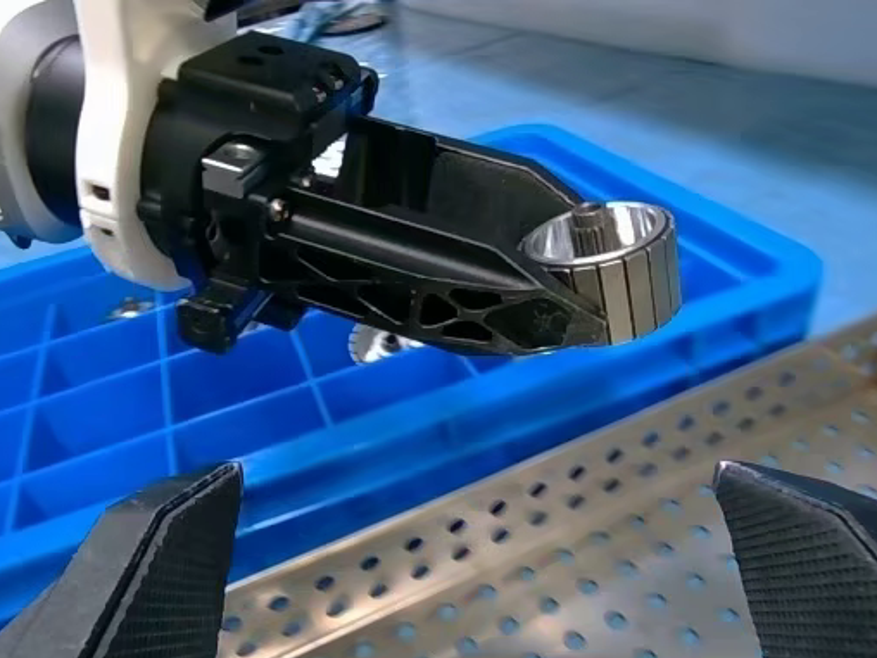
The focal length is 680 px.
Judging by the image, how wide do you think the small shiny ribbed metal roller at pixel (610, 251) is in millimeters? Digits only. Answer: 32
